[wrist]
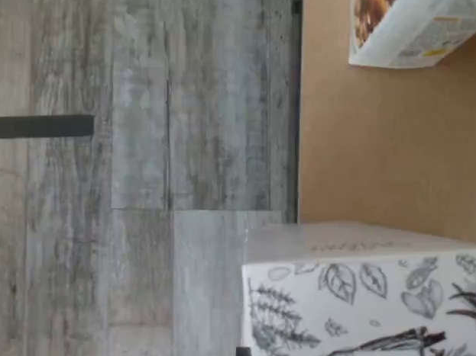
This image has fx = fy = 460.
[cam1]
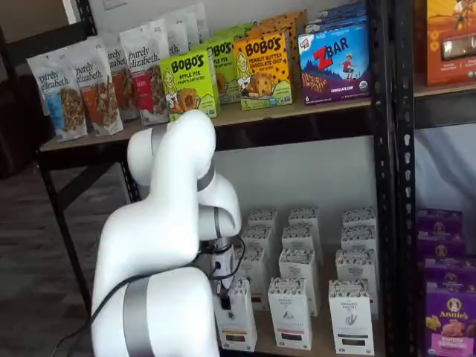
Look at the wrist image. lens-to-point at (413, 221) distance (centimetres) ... 30.9
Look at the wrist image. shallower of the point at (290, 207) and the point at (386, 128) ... point at (386, 128)
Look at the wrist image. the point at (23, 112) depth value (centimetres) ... 39.9
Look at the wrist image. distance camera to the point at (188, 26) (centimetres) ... 39.9
